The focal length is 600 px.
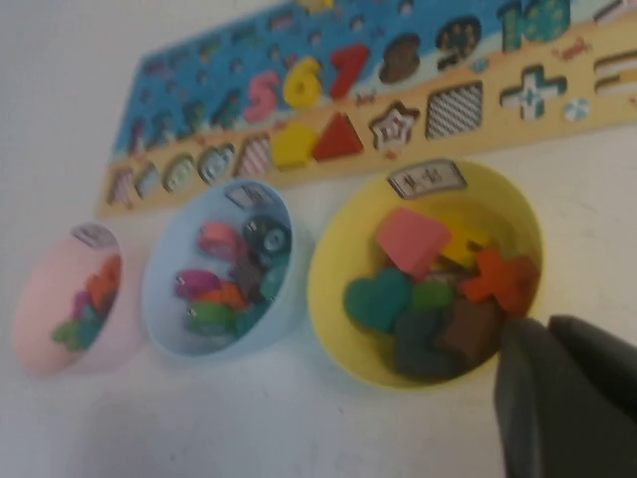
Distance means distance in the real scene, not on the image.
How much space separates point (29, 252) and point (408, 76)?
1.375 ft

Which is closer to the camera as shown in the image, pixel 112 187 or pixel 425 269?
pixel 425 269

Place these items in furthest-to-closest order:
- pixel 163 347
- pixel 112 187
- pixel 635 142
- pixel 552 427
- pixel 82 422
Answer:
pixel 112 187 → pixel 82 422 → pixel 163 347 → pixel 635 142 → pixel 552 427

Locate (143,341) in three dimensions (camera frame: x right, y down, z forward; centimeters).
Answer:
(-12.4, 7.1, 45.1)

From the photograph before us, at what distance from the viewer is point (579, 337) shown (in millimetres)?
103

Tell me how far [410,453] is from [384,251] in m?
0.109

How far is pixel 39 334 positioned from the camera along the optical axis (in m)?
0.480

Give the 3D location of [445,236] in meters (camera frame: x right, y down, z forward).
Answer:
(0.070, -0.005, 0.313)

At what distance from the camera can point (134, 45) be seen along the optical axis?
628 mm

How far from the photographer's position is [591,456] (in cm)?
6.8

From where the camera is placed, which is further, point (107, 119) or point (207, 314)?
point (107, 119)

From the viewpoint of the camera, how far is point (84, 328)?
47.3 centimetres

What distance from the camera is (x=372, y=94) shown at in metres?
0.411

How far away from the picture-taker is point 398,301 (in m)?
0.309

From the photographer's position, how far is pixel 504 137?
340mm

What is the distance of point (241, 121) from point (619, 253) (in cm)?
29.8

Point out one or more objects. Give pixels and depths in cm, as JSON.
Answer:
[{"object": "yellow bowl", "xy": [333, 300], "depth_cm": 32.5}]

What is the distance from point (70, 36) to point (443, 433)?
0.656 m
